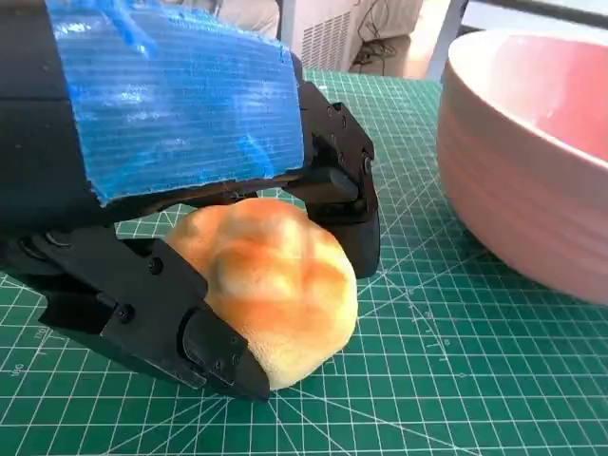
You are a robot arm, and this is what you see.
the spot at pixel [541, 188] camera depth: 13.7cm
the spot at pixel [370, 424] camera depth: 14.2cm
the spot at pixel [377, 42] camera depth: 262.5cm
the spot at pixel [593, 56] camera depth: 24.6cm
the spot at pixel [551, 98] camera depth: 26.2cm
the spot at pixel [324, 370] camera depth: 15.6cm
